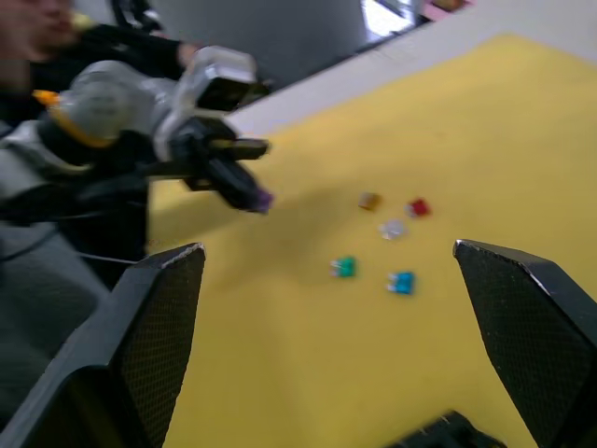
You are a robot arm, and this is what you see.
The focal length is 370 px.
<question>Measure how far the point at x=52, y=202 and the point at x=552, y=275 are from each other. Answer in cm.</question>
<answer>42.1 centimeters.</answer>
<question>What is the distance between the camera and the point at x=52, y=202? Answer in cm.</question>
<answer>36.6 centimeters.</answer>
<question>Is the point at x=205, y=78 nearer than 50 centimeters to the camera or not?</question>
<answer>Yes.</answer>
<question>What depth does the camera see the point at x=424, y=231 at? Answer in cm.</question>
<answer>31.3 centimeters.</answer>
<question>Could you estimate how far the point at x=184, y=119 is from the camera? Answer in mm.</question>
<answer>323 millimeters.</answer>
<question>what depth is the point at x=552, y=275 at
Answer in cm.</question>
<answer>7.0 centimeters.</answer>
